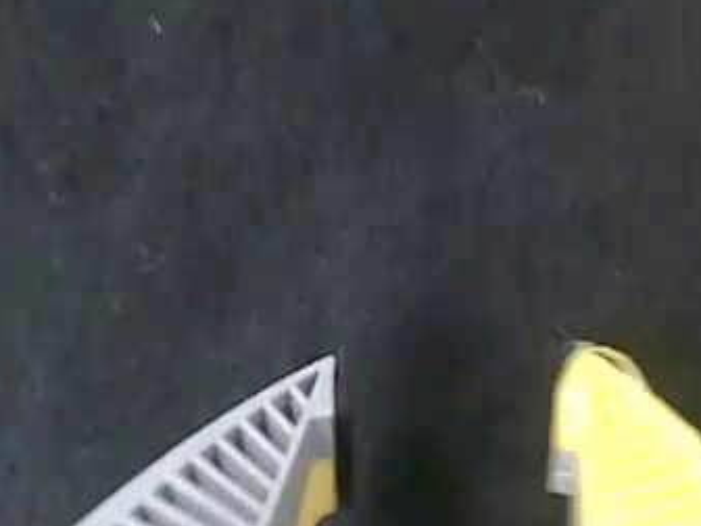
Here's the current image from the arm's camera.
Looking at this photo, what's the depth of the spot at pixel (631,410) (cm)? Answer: 11.3
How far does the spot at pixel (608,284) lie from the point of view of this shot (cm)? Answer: 13.6
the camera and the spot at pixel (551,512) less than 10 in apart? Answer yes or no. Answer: Yes
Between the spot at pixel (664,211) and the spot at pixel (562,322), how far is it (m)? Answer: 0.022
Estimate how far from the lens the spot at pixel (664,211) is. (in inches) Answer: 5.3
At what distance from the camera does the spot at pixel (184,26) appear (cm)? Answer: 14.9
